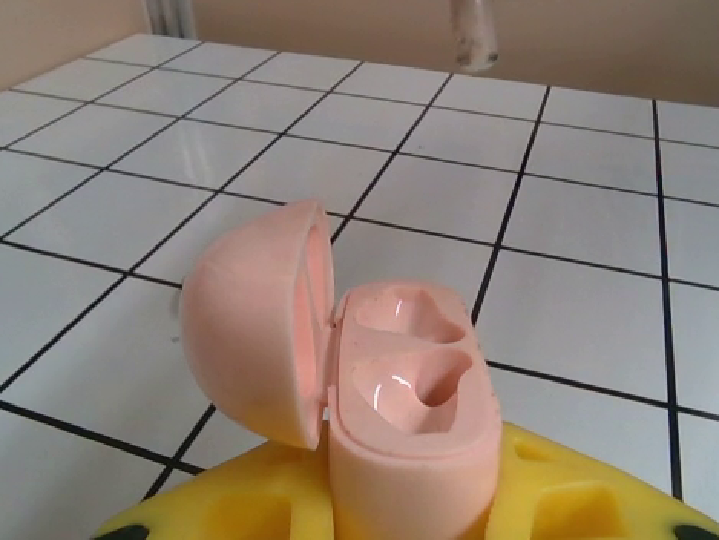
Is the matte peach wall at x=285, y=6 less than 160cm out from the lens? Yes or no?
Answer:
yes
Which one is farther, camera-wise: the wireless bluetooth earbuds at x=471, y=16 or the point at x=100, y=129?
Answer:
the point at x=100, y=129
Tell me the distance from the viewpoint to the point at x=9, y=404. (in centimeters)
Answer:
28.8cm
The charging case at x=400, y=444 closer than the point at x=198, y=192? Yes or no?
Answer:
yes
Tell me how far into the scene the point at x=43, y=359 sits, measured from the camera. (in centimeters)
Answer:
30.9cm
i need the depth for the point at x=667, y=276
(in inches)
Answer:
13.8in
